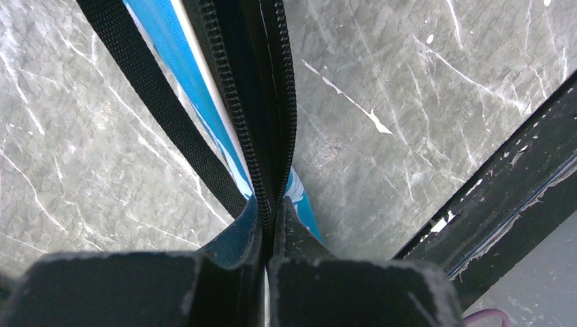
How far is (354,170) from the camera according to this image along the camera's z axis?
11.73 inches

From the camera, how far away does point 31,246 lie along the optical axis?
0.302m

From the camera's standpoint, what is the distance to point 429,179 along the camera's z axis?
0.307 meters

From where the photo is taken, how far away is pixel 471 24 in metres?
0.259

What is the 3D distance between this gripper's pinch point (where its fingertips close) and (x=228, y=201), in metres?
0.152

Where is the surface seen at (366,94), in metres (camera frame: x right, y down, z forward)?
(0.073, -0.066, 0.274)

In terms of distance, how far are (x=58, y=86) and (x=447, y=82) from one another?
352 millimetres

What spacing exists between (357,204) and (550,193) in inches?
8.28

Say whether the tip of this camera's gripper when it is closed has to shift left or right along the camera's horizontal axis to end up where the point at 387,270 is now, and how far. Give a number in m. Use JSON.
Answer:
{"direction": "right", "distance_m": 0.017}

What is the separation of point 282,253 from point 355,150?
0.746 ft

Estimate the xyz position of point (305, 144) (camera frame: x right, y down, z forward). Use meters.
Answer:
(0.018, -0.020, 0.287)

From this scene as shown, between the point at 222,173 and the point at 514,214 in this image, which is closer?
the point at 222,173

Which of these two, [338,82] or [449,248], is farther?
[449,248]

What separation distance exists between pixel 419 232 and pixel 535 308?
0.657 ft

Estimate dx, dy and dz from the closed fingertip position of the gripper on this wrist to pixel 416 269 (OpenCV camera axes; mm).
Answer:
(21, -6, -116)

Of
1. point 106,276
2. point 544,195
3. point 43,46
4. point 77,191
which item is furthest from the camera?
point 544,195

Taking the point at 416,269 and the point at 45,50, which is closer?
the point at 416,269

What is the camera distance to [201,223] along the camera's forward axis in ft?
1.005

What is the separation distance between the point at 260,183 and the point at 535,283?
1.386 feet

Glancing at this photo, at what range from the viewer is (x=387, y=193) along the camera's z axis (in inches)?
12.16

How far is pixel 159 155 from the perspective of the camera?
11.02 inches

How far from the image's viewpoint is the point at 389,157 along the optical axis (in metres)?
0.296

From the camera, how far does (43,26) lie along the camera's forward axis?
239mm

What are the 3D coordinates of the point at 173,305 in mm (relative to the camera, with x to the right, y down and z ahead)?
(-12, 15, 31)

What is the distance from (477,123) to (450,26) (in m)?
0.098

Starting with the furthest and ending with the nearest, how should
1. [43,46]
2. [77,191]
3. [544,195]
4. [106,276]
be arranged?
[544,195], [77,191], [43,46], [106,276]

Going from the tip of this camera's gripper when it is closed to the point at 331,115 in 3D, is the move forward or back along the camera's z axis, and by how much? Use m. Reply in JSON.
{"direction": "forward", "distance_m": 0.129}
